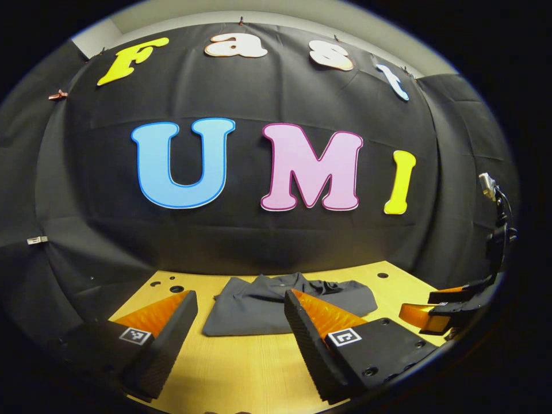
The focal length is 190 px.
**Find the depth of point x=233, y=314. Use m. Return JSON.**
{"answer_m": 0.429}

**I'm wondering how far the garment located at x=277, y=302 is from point x=282, y=130. Use m. Return JSON.**
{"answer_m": 0.615}

**What depth does the camera see the garment located at x=277, y=302 at in m? Return JSON.**
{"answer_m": 0.527}

**How far is it from point x=362, y=265 over to point x=311, y=258 in m? Return JSON.**
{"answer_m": 0.302}

**Quick one: depth of point x=170, y=196 in m? Return JSON.**
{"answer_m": 0.505}

**Need to know the nearer one: point x=282, y=130 or point x=362, y=265. Return JSON.**
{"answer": "point x=282, y=130"}

